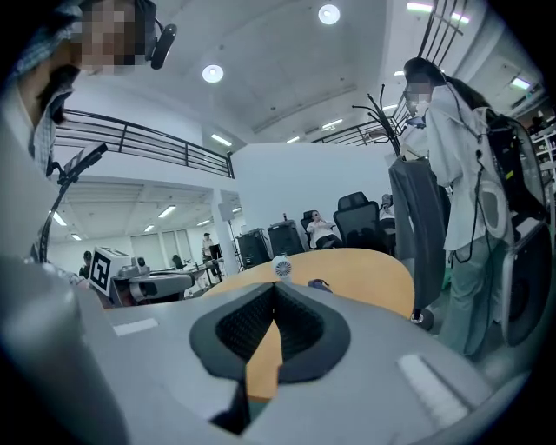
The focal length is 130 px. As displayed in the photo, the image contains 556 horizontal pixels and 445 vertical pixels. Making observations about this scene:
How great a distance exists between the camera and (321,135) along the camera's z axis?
5527 mm

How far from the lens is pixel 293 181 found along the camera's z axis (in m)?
2.889

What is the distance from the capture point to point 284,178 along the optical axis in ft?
9.739

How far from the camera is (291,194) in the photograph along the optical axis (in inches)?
114.98

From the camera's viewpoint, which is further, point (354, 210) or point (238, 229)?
point (238, 229)

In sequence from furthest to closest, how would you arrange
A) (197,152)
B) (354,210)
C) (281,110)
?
(281,110) > (197,152) > (354,210)

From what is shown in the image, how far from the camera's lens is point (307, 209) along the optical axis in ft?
9.137

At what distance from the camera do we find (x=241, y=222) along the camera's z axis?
5.461 metres

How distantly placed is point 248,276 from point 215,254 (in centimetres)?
310.9

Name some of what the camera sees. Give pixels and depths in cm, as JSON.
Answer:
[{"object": "fan", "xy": [281, 267], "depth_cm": 34.4}]

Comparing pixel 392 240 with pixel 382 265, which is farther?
pixel 392 240

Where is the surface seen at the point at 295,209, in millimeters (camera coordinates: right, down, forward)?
(411, -285, 2887)

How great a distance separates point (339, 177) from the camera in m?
2.499

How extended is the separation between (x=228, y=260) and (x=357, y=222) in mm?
2567

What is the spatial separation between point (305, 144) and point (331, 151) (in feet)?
2.034

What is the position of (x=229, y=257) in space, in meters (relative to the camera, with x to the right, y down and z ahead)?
(-1.048, 0.792, 2.738)

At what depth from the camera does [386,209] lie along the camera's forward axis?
185.6 cm

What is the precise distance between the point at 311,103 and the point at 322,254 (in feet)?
19.139
